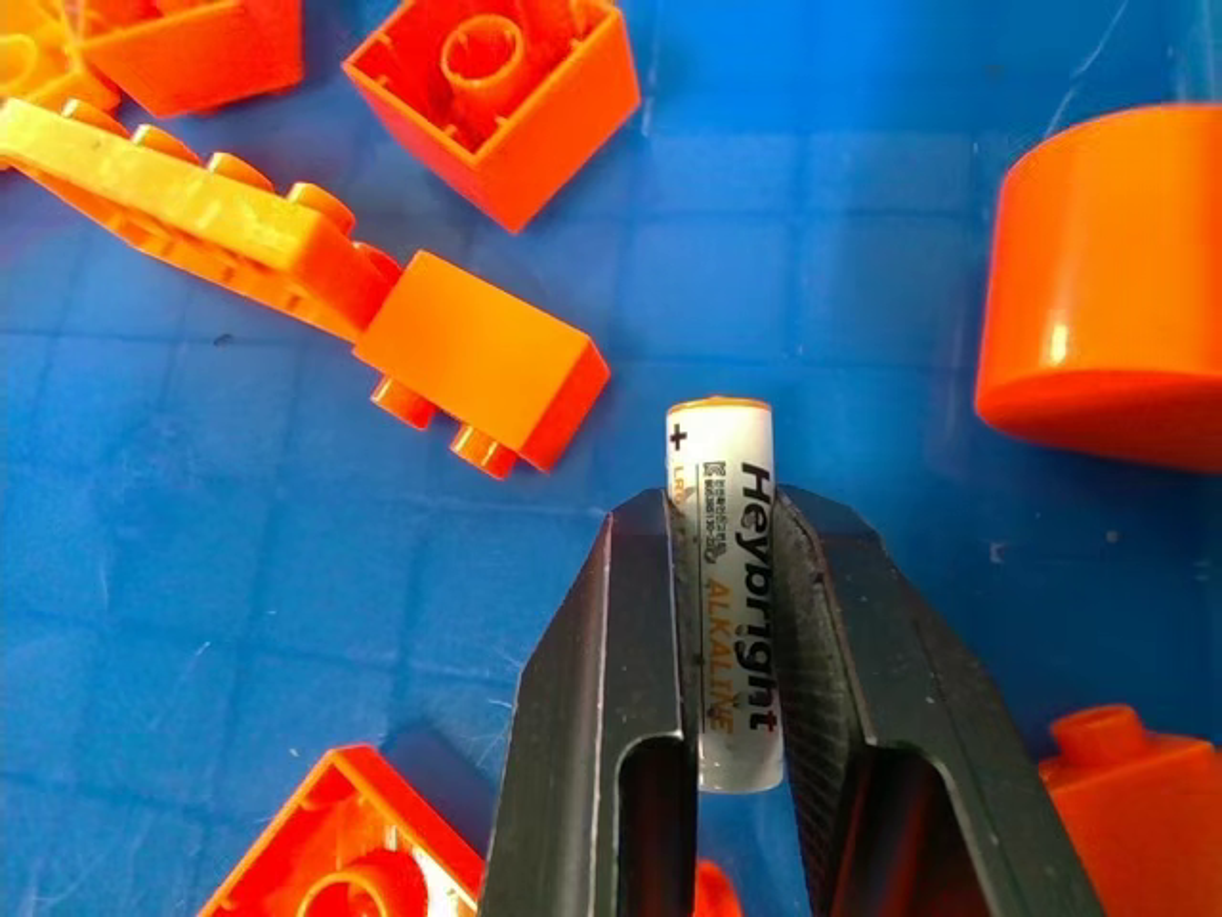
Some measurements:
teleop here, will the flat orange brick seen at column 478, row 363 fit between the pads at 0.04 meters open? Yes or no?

yes

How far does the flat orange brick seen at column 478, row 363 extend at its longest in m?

0.037 meters

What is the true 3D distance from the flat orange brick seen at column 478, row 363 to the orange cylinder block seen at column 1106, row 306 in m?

0.082 meters

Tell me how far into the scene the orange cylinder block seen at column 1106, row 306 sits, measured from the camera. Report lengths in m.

0.080 meters

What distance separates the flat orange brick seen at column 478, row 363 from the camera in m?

0.117 meters

